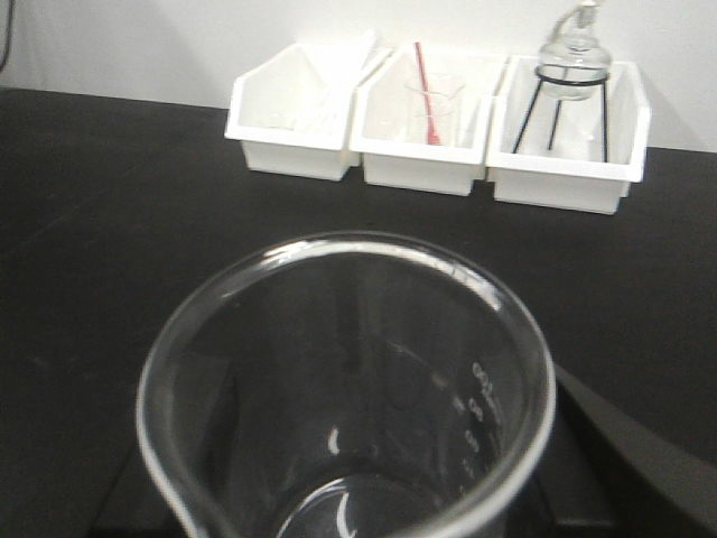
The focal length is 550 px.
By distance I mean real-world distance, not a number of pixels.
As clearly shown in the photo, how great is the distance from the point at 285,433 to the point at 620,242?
0.53 m

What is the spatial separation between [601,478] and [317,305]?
63 millimetres

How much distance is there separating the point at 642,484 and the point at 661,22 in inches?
30.11

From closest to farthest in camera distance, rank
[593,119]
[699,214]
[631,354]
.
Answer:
[631,354] → [699,214] → [593,119]

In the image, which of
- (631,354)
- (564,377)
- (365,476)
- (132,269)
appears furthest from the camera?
(132,269)

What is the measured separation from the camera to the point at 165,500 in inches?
2.98

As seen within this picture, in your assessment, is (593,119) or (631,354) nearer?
(631,354)

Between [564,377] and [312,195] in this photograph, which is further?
[312,195]

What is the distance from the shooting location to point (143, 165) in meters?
0.76

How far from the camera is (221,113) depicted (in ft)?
3.02

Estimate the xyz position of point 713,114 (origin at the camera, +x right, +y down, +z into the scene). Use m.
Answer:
(0.460, -0.175, 0.721)

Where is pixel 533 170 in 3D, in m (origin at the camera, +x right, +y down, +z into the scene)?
(0.187, -0.085, 0.589)

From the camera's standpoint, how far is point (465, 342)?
0.368 ft

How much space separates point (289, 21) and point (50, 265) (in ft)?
1.61

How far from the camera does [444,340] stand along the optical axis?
0.383 feet

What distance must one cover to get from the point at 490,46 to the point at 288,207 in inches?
14.45

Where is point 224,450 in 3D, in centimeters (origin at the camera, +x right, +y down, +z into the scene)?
(-2.4, 3.5, 9.9)

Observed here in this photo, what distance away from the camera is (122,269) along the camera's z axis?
55.6 centimetres

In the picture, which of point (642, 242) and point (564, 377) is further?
point (642, 242)

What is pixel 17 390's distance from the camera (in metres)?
0.43

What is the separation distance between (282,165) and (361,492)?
2.015 ft

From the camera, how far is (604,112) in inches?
24.61

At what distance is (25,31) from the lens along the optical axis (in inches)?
38.56
